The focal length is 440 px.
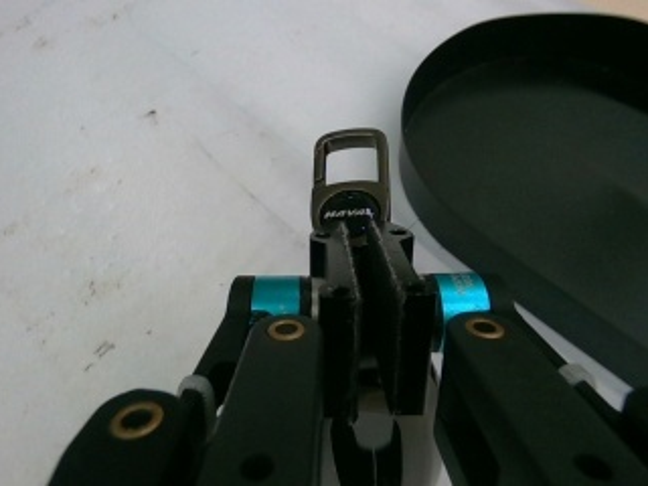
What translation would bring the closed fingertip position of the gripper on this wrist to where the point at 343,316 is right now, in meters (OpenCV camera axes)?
(-0.002, 0.005, -0.033)

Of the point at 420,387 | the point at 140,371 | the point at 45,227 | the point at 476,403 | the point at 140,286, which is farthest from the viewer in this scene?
the point at 45,227

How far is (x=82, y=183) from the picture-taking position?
23.9 cm

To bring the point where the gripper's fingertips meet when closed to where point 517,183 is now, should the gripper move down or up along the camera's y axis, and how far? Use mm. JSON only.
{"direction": "up", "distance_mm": 38}

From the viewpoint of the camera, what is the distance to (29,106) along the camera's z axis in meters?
0.274

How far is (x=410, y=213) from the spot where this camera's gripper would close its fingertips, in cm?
11.1

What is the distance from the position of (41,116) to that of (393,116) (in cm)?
21.7

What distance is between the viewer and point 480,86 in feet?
0.819

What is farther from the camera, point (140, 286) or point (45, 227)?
point (45, 227)

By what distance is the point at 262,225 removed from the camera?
0.217 m

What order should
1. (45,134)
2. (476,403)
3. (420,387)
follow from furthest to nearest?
(45,134)
(420,387)
(476,403)

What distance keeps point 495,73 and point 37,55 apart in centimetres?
30.4

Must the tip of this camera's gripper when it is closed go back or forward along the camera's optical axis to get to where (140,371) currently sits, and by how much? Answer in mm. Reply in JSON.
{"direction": "forward", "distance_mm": 72}

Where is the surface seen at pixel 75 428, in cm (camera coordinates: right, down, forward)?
(-10.1, 7.6, 17.5)

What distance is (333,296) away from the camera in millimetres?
79

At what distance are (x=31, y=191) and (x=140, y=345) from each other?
120 millimetres

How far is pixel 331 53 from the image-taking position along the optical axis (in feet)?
0.905

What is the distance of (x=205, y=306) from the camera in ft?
0.650

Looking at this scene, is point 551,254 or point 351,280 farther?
point 551,254

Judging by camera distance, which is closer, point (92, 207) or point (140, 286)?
point (140, 286)

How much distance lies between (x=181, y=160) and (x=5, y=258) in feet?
0.335

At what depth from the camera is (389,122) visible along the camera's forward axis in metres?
0.244

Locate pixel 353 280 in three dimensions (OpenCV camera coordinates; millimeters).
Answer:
(6, 7, 85)

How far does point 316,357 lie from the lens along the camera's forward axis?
6.5 centimetres

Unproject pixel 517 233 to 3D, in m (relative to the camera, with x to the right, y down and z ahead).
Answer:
(0.089, -0.004, 0.205)

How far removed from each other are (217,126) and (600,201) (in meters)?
0.202

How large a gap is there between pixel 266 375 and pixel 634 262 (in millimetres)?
196
